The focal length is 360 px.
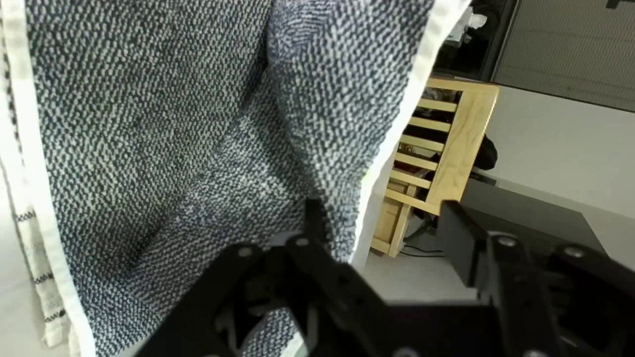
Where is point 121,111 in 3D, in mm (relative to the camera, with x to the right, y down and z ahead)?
(-103, -36, 191)

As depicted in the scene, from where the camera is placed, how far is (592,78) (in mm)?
2858

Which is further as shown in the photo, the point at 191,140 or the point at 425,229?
the point at 425,229

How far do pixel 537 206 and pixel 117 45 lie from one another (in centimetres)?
210.6

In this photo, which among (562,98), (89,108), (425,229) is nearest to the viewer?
(89,108)

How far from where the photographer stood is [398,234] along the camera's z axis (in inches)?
50.75

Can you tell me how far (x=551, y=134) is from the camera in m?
3.017

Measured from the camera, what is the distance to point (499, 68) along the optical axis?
3181 millimetres

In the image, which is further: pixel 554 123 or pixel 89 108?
pixel 554 123

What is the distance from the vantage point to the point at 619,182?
109.99 inches

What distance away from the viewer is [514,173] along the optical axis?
3.160 metres

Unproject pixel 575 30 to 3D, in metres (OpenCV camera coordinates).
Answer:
(2.029, -1.181, 2.882)

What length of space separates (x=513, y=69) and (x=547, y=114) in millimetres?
479

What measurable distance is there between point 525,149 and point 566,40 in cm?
91.1

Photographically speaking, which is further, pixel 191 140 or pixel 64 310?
pixel 191 140

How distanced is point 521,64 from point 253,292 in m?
3.598

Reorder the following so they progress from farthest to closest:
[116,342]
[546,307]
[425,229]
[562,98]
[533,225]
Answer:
[562,98], [533,225], [425,229], [116,342], [546,307]

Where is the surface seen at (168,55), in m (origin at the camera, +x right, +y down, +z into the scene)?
(-0.084, -0.070, 0.204)

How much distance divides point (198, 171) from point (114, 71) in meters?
0.084

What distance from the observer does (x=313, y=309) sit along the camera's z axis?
10.2cm

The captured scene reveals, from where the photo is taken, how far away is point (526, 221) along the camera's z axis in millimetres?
1670

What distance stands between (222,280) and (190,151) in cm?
15.6

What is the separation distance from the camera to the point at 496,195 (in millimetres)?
1982
